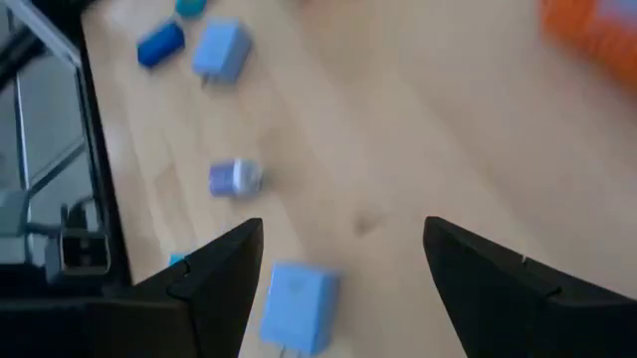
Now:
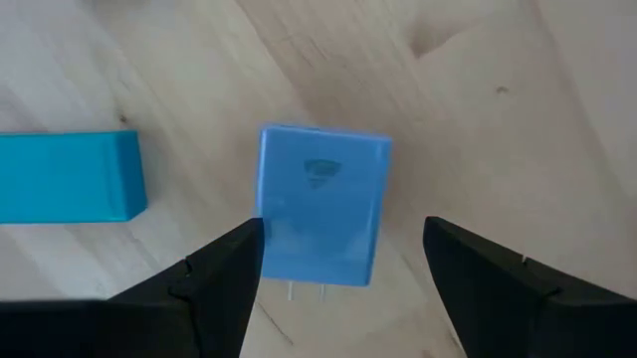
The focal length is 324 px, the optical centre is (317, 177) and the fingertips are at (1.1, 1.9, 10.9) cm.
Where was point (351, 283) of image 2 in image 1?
[306, 349]
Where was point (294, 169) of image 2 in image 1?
[284, 286]
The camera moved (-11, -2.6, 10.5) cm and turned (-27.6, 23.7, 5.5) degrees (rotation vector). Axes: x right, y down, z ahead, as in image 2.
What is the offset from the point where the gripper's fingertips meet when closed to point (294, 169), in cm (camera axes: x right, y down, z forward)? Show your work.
In image 1: (284, 286)
Lens distortion: small
Corrected for the turn = (284, 286) rotated by (27.6, -23.7, -5.5) degrees = (141, 137)
Disparity in x = 141 - 294 = -153 px
Pixels from centre = 141 - 317 = -176 px
Depth = (focal length × move right - pixels from centre × move ahead) / disparity = (324 × (-11) - (-176) × 10.5) / (-153) = (-3564 - (-1848)) / (-153) = -1716 / (-153) = 11.2 cm
Right of the camera = (x - centre x) × depth / focal length = (294 - 317) × 11.2 / 324 = -0.8 cm
Down from the camera = (y - centre y) × depth / focal length = (169 - 177) × 11.2 / 324 = -0.3 cm
From the fingertips = (right, down, depth) - fingertips = (-0.8, -0.3, 11.2) - (1.1, 1.9, 10.9) = (-1.9, -2.2, 0.3) cm
Is that point where the fingertips would close? no
